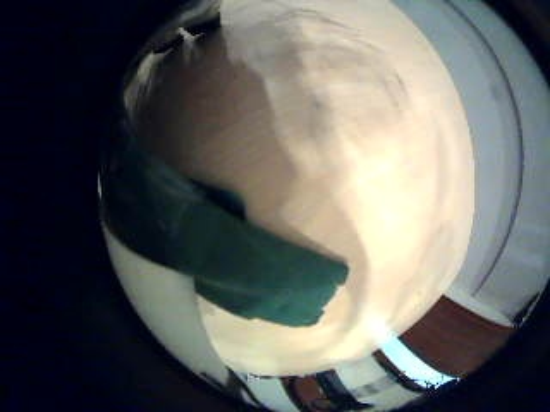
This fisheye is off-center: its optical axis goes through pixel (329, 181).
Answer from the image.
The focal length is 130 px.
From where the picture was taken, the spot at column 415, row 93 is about seven centimetres away.
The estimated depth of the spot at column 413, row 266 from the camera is eight centimetres.
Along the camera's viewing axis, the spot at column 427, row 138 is seven centimetres out.
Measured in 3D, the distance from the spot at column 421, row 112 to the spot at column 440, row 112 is three centimetres.
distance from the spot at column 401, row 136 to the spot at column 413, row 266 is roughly ten centimetres
